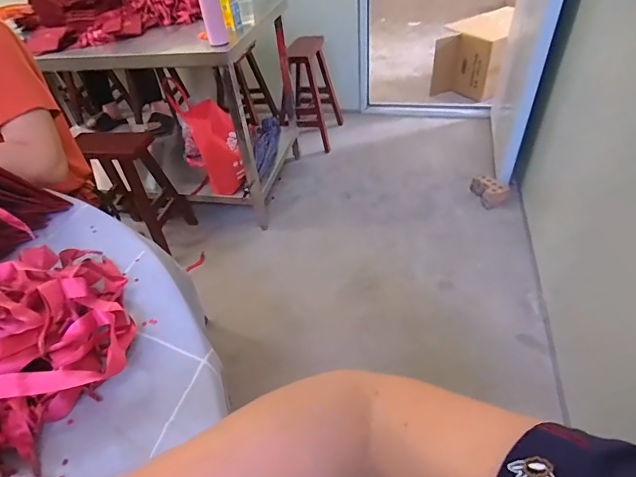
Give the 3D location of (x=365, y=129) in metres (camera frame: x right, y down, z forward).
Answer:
(0.291, -0.664, 2.509)

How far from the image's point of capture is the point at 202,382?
1.197ft

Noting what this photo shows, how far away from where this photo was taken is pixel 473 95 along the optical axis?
8.627 ft

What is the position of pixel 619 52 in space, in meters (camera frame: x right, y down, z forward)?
(0.956, -0.587, 1.333)

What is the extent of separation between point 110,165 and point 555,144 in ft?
6.021

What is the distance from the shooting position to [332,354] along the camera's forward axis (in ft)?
4.006

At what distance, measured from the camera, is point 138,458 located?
31.7cm

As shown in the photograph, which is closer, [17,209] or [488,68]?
[17,209]

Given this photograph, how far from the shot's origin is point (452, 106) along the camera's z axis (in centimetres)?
245.8

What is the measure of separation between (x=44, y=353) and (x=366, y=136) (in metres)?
2.354

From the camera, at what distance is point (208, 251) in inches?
69.65

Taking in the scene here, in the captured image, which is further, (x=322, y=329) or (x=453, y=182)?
(x=453, y=182)

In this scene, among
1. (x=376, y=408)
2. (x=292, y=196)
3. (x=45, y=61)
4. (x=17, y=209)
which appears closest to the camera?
(x=376, y=408)

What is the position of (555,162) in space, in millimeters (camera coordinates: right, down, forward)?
(993, -314, 1725)

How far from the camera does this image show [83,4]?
1.581 m

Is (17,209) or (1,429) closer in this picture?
(1,429)

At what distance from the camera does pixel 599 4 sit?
1.308 metres

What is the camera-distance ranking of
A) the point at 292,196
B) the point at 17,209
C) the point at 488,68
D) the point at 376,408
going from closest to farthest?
the point at 376,408, the point at 17,209, the point at 292,196, the point at 488,68

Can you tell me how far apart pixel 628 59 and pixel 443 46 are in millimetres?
1308

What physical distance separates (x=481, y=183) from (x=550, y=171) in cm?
27.1

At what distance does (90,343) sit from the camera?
0.375 meters

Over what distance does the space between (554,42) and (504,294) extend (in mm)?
899

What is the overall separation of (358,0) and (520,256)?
155.7cm
